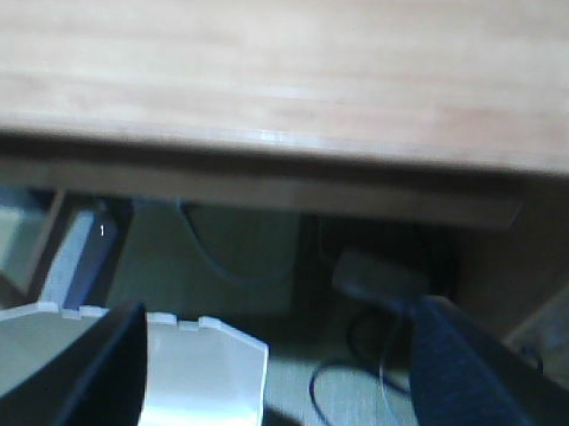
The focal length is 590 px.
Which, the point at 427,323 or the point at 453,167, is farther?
the point at 453,167

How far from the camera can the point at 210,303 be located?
3.951ft

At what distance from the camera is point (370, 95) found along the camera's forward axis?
0.424 metres

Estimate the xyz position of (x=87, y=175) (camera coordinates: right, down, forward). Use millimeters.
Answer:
(-176, -33, 525)

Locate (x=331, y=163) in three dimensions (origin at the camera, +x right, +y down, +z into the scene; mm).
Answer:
(37, -39, 460)

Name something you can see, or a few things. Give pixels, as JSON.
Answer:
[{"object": "bin", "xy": [203, 404]}]

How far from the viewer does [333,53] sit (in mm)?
445

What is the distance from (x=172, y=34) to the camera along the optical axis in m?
0.456

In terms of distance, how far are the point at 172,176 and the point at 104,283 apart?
0.903 m

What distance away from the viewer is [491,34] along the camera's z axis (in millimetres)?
453

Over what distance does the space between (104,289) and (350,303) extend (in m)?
0.506

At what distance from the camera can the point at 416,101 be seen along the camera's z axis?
1.381ft

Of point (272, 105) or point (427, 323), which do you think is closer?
point (427, 323)

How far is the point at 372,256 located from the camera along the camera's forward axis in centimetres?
114.5

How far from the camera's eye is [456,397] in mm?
97

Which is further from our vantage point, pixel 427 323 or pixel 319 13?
pixel 319 13

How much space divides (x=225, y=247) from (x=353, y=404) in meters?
0.378

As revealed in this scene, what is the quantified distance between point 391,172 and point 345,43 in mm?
106
